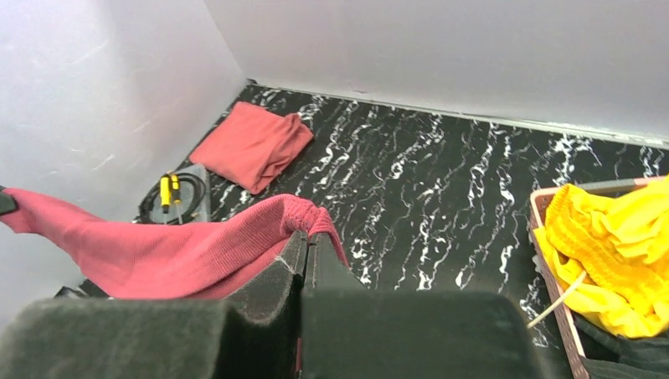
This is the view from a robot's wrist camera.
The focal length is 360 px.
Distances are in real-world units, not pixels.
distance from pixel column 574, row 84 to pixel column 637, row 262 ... 38.0 cm
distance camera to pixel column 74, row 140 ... 75.1 cm
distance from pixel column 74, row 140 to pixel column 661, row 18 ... 105.6 cm
